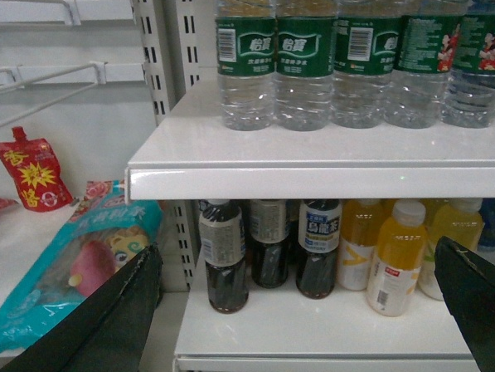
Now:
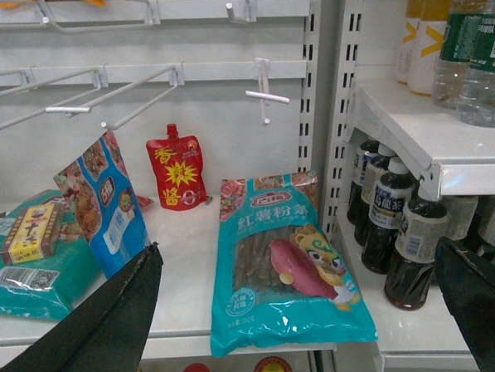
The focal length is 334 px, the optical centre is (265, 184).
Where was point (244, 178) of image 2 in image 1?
[111, 179]
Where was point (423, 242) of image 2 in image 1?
[212, 245]
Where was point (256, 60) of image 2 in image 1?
[89, 63]
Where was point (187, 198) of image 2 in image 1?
[48, 200]
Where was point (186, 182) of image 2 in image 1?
[44, 184]
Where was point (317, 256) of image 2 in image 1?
[122, 259]
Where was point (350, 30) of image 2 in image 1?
[186, 32]
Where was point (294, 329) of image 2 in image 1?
hidden
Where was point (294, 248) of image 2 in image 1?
[104, 250]
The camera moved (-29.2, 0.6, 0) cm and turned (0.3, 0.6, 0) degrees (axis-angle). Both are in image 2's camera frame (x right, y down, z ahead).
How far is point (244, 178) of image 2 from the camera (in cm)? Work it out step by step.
In image 1: (111, 179)
Lens distortion: small
Without the rotation = (111, 179) rotated by (-0.3, -0.6, 0) degrees = (107, 181)
Parallax in x = 107 - 244 = -137 px
Pixels from centre = 107 - 265 = -158 px
Depth = (focal length × move right - pixels from centre × move ahead) / parallax = (334 × (-29.2) - (-158) × 0) / (-137) = (-9752.8 - 0) / (-137) = -9752.8 / (-137) = 71.2 cm
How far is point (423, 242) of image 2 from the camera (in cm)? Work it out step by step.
In image 1: (212, 245)
Lens distortion: small
Without the rotation = (212, 245) rotated by (-0.3, -0.6, 0) degrees = (208, 247)
Parallax in x = 208 - 423 = -215 px
Pixels from centre = 208 - 265 = -57 px
Depth = (focal length × move right - pixels from centre × move ahead) / parallax = (334 × (-29.2) - (-57) × 0) / (-215) = (-9752.8 - 0) / (-215) = -9752.8 / (-215) = 45.4 cm
